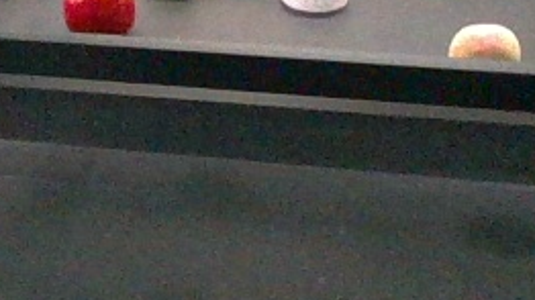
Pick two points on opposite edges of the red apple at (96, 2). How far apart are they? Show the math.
Actual size: about 9.1 cm
Endpoints: (64, 2), (133, 2)
Size in the image = 133 - 64 = 69 px
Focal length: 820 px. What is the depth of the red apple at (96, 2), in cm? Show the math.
Depth = focal length * actual size / size in the image = 820 * 9.1 / 69 = 108.1 cm
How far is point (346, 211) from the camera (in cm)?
77.9
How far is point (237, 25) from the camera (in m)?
1.124
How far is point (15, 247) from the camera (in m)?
0.741
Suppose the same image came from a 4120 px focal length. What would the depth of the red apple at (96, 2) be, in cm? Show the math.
Depth = focal length * actual size / size in the image = 4120 * 9.1 / 69 = 543.4 cm
